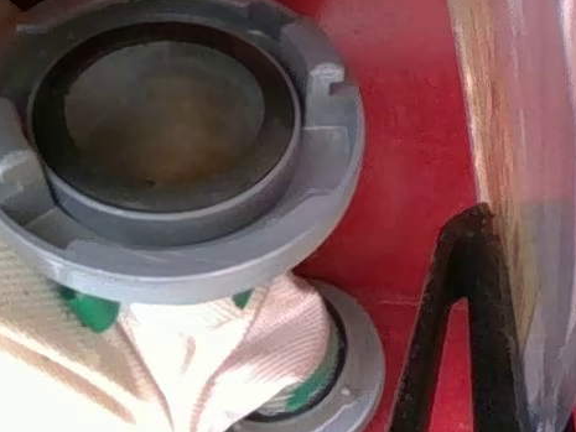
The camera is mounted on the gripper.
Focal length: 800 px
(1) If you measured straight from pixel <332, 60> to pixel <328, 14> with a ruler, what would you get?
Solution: Approximately 4.1 centimeters.
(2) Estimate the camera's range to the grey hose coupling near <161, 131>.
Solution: Approximately 24.8 centimeters.
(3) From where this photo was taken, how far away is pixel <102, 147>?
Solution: Approximately 23.7 centimeters.
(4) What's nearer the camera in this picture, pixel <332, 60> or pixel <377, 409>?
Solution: Pixel <332, 60>.
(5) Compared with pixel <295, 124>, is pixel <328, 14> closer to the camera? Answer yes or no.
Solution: No.
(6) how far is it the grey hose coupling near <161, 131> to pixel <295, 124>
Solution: Approximately 3.9 centimeters.
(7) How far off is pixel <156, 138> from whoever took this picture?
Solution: Approximately 24.7 centimeters.
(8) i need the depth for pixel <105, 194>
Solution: Approximately 22.5 centimeters.
